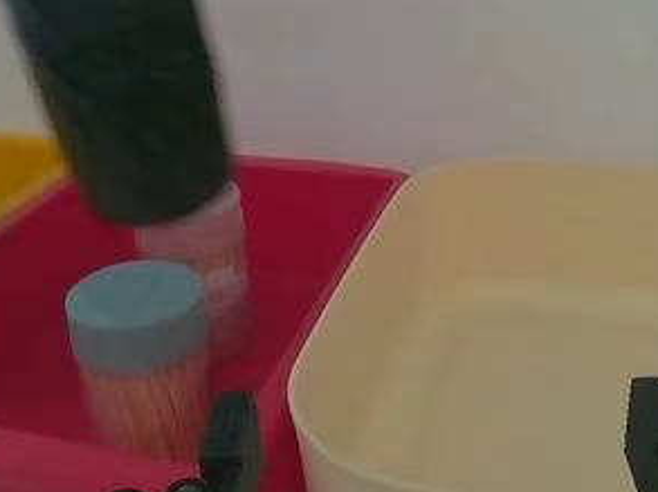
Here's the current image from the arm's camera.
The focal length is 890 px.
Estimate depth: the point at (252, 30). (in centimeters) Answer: ~53.2 cm
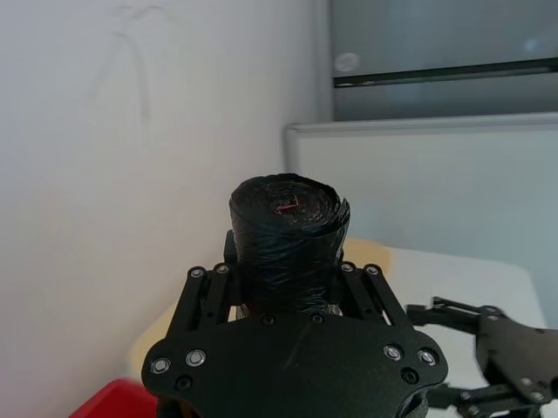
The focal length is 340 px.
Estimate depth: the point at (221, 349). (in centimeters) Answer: ~11.1 cm
